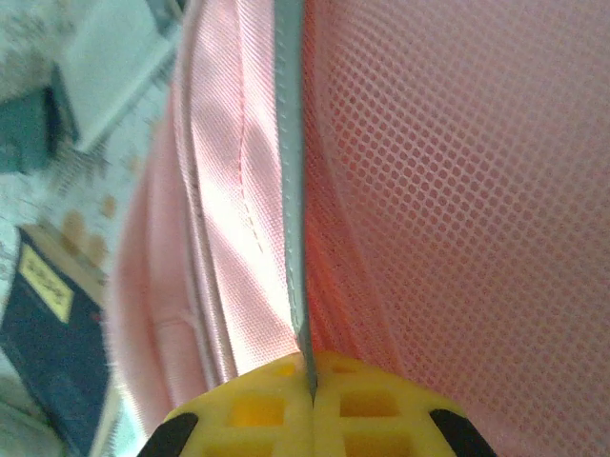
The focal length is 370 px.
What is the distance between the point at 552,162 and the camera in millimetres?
93

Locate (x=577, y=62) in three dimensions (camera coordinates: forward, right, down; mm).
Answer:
(93, 68, -42)

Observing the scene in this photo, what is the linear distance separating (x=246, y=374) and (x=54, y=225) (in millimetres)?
344

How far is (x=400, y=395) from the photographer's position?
2.69 inches

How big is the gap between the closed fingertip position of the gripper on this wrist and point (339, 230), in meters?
0.037

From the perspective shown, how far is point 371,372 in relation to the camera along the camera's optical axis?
7.7cm

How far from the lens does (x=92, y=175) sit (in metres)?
0.314

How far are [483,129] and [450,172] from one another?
1.4 centimetres

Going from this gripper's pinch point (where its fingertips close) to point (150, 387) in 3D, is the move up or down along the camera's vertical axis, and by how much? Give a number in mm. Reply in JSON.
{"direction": "down", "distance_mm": 32}

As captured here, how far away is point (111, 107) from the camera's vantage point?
289mm

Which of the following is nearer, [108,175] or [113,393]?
[113,393]

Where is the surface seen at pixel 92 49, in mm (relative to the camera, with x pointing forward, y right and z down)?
(301, -176, -146)

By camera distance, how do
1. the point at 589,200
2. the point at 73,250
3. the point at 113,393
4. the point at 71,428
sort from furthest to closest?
the point at 73,250
the point at 71,428
the point at 113,393
the point at 589,200

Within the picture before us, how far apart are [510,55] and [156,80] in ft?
0.840

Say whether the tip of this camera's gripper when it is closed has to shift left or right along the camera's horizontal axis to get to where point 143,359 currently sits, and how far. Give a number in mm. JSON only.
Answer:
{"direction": "left", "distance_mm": 71}

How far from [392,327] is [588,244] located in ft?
0.176

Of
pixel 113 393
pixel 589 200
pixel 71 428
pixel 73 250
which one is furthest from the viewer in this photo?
pixel 73 250

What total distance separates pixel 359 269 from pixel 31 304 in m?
0.356

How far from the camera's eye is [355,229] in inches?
4.02

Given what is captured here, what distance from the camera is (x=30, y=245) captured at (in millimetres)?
333

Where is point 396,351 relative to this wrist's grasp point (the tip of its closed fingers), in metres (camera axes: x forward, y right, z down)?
(0.007, 0.023, -0.002)

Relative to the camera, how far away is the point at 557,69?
9.3 cm

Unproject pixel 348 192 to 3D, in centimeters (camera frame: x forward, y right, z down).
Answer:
(10.2, 1.1, -1.0)

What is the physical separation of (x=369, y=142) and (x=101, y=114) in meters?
0.272

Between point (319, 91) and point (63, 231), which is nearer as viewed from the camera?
point (319, 91)

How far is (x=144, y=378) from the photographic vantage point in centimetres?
15.6
